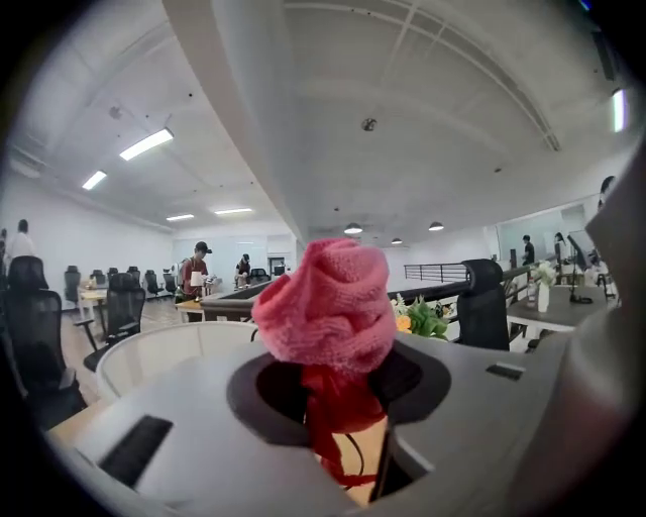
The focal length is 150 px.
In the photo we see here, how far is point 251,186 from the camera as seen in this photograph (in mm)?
3906

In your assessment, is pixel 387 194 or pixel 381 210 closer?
pixel 387 194

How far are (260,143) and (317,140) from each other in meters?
1.862

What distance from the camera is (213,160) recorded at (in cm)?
253.9

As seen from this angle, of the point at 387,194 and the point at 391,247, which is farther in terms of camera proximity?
the point at 391,247

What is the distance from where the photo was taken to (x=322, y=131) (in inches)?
88.15

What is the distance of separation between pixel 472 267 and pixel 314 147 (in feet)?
10.275

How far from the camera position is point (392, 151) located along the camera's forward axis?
2673 millimetres

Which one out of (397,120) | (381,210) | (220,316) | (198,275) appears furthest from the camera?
(381,210)

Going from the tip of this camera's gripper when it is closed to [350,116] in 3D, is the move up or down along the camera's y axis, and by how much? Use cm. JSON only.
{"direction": "up", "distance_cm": 224.7}

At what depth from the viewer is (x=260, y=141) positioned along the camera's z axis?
102.7cm

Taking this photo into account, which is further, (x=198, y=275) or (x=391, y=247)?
(x=391, y=247)

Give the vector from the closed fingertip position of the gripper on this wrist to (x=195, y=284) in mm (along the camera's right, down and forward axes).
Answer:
(-1651, 312, 1320)

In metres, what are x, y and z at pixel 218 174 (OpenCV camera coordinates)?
(-2.917, -2.023, 3.070)

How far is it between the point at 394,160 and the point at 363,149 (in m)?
0.748

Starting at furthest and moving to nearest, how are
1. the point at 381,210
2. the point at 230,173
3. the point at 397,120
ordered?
1. the point at 381,210
2. the point at 230,173
3. the point at 397,120

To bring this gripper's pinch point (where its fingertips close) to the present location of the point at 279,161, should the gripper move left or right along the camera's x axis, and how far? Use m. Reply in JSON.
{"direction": "left", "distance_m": 0.674}

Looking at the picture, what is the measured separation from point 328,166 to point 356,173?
0.712 metres

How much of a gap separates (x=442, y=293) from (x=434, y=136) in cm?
308.4

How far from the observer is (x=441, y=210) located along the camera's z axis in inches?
185.19

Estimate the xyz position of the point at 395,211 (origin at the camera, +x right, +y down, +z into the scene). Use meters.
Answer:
(2.245, -1.534, 5.218)

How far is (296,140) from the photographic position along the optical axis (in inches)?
94.58

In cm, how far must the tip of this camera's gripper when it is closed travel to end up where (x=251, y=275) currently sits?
323.6

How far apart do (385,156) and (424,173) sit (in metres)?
1.218

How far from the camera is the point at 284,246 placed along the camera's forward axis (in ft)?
16.821

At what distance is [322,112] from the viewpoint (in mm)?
1851

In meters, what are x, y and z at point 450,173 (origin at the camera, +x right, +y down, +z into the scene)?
(2.959, -2.036, 3.014)
